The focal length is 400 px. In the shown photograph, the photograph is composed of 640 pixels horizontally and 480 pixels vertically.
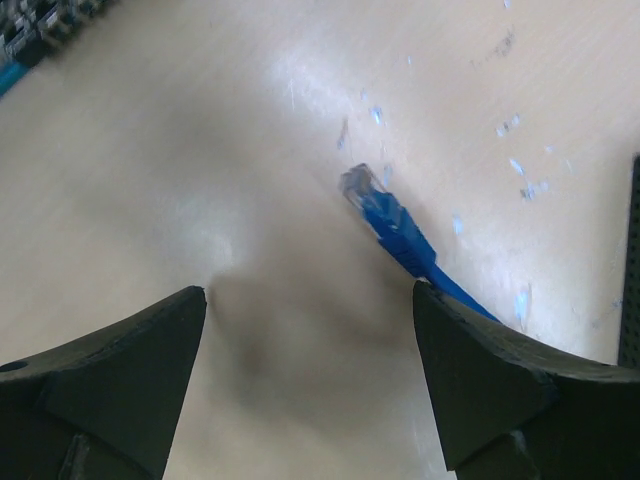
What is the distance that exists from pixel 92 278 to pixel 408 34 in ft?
0.495

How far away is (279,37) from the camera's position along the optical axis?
14.2 cm

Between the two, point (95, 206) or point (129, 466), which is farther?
point (95, 206)

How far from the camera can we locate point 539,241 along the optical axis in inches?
5.61

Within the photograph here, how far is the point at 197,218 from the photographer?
150 mm

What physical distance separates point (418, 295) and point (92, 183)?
0.429 ft

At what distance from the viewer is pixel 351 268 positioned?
0.148 metres

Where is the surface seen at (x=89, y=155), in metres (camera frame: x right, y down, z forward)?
(-0.089, -0.034, 0.151)

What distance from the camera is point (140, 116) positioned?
148 mm

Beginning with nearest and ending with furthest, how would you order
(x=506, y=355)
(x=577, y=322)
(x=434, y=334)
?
(x=506, y=355)
(x=434, y=334)
(x=577, y=322)

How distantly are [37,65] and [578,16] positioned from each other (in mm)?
197

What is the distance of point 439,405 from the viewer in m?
0.119

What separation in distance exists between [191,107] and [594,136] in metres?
0.145

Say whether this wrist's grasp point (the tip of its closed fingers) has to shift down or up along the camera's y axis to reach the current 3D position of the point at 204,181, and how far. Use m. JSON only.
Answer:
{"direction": "up", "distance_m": 0.042}

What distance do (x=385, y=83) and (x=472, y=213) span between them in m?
0.056

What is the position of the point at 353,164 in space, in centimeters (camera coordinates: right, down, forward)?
(1.1, -2.9, 14.4)

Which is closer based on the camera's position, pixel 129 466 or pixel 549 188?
pixel 129 466

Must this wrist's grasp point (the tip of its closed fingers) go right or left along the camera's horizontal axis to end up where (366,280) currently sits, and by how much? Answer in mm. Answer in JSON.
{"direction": "right", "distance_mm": 22}

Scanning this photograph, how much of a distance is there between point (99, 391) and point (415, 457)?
124mm

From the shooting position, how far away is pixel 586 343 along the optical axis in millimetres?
145

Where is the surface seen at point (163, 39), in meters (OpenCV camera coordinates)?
(-0.058, -0.075, 0.144)

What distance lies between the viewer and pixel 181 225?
5.94 inches

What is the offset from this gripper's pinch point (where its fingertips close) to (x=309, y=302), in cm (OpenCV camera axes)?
(0.0, 0.3, 0.2)

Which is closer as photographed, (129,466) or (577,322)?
(129,466)

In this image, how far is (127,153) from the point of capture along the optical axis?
15.0cm

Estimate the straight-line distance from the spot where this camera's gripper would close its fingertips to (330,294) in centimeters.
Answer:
0.8

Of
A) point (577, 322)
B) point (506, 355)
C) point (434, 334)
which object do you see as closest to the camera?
point (506, 355)
